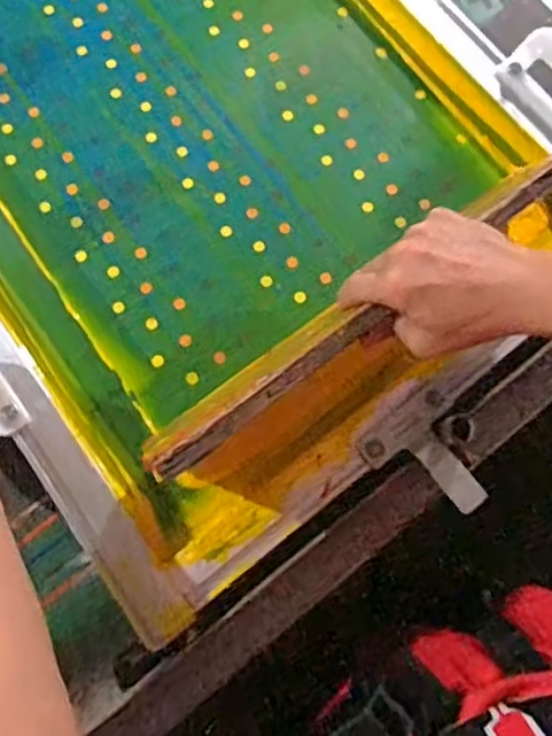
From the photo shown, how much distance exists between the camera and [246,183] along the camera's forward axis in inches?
24.78

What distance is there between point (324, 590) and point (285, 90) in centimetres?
42.6

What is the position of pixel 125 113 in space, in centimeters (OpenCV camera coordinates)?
(-13.8, -23.4, 63.4)

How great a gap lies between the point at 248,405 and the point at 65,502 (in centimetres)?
17.7

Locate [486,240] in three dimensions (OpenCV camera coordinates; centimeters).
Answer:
(13.5, -8.4, 46.7)

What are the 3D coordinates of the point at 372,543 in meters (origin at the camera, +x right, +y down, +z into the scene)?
(0.072, 0.129, 0.584)

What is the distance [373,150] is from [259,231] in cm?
12.8

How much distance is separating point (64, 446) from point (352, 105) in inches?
15.25

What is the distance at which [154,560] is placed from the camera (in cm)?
54.8

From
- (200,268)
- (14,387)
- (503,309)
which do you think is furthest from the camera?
(200,268)

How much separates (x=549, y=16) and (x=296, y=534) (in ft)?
1.732

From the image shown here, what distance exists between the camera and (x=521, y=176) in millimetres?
599

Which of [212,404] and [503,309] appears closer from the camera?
[503,309]

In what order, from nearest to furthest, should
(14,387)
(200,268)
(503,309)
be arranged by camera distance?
(503,309)
(14,387)
(200,268)

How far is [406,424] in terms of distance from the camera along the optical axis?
1.872 ft

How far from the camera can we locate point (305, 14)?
66.2 cm

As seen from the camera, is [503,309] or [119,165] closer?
[503,309]

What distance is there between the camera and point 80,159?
24.59 inches

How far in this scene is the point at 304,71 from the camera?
0.649m

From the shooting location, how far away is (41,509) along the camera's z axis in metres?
0.574

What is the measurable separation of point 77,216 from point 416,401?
32.4 centimetres

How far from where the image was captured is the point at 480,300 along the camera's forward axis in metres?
0.447
